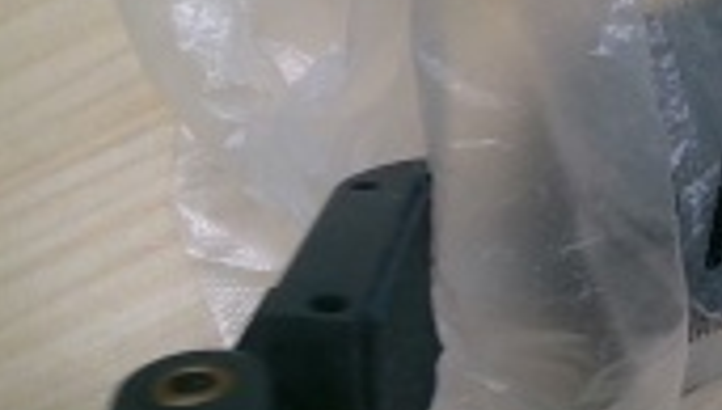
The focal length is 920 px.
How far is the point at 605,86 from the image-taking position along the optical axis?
103 mm

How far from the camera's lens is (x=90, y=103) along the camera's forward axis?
7.98 inches

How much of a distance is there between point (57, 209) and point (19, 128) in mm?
21

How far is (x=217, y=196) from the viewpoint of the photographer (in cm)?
18.9

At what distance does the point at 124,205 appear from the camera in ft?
0.62

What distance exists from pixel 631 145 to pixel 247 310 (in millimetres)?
94

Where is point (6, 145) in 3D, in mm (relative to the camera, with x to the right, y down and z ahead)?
(-68, -11, 199)

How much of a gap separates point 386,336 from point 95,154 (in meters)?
0.13

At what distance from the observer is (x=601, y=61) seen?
0.10 meters

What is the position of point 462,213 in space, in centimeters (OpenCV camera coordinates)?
(1.2, 0.1, 10.9)

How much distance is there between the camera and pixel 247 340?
0.08 metres

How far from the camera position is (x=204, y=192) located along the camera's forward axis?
0.19 metres

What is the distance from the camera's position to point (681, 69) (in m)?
0.13

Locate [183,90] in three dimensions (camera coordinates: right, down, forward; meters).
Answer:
(-0.032, -0.021, 0.184)

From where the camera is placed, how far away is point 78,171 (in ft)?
0.64
